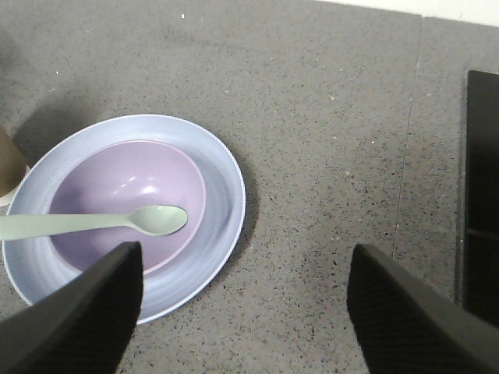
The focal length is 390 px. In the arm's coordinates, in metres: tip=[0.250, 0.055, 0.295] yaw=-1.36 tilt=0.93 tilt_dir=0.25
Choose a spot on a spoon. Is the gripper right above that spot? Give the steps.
Spoon: pixel (153, 220)
Where the gripper would land: (256, 359)
Offset right in the picture ~ -0.093 m
Offset up in the picture ~ 0.115 m
Picture right, in the arm's axes = (cos(yaw), sin(yaw)) = (cos(-1.36), sin(-1.36)) = (0.209, -0.978)
Picture up, in the arm's axes = (-sin(yaw), cos(yaw)) = (0.978, 0.209)
Move = offset right * picture right + offset up * picture up = -0.093 * (0.209, -0.978) + 0.115 * (0.978, 0.209) = (0.093, 0.115) m
Goal = tip + move = (0.250, 0.055) + (0.093, 0.115) = (0.343, 0.170) m
Length of the move = sqrt(0.093**2 + 0.115**2) = 0.148 m
Lined up (within 0.02 m)? 0.148 >= 0.02, so no
